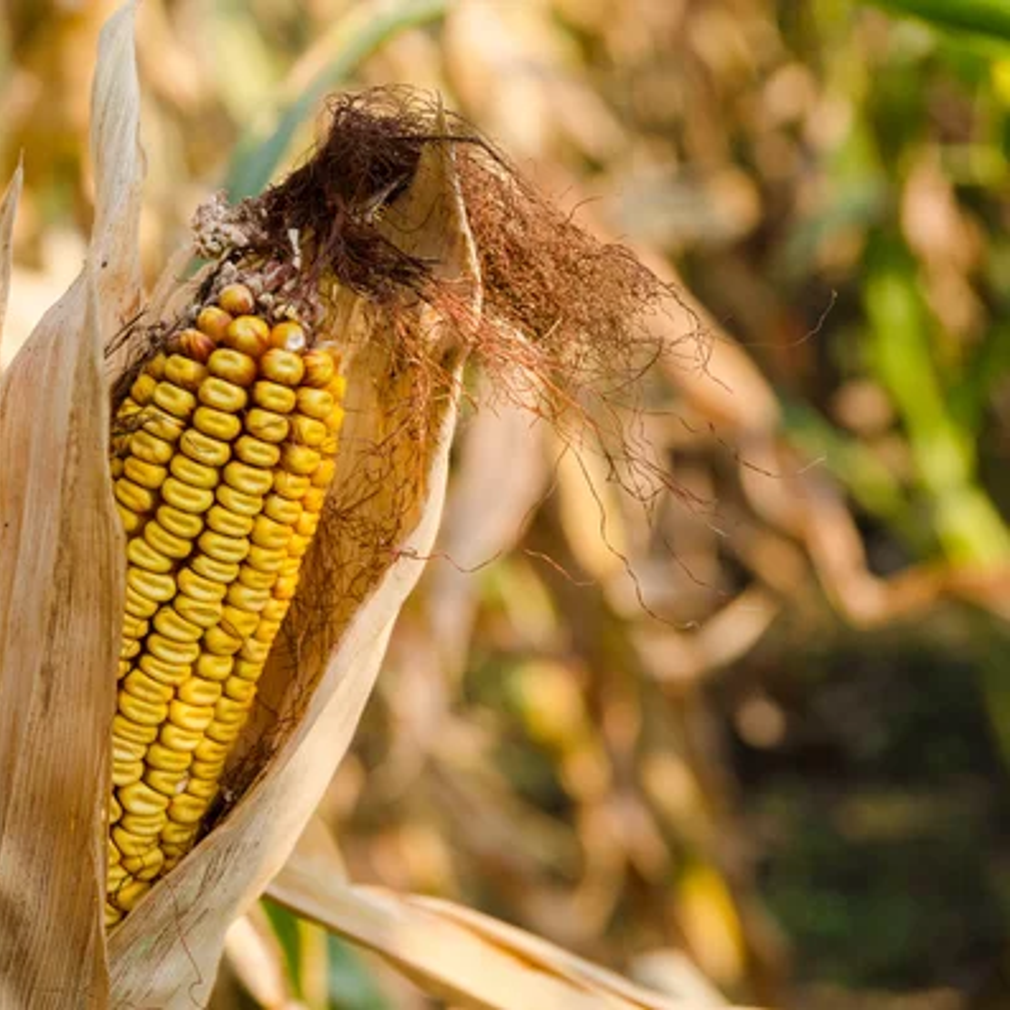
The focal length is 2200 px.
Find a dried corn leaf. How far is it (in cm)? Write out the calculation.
Position in the image: (324, 627)
Edge pixels: (179, 1001), (438, 123)
Apparent span = sqrt((438 - 179)^2 + (1001 - 123)^2) = 915 px
True span ≈ 18.2 cm
Depth = focal length * true span / apparent span = 2200 * 18.2 / 915 = 43.8 cm
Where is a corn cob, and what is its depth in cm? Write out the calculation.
Position in the image: (207, 560)
Edge pixels: (115, 922), (253, 296)
Apparent span = sqrt((253 - 115)^2 + (922 - 296)^2) = 641 px
True span ≈ 12.2 cm
Depth = focal length * true span / apparent span = 2200 * 12.2 / 641 = 41.9 cm
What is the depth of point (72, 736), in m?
0.414
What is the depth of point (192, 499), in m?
0.417
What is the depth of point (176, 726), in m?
0.433
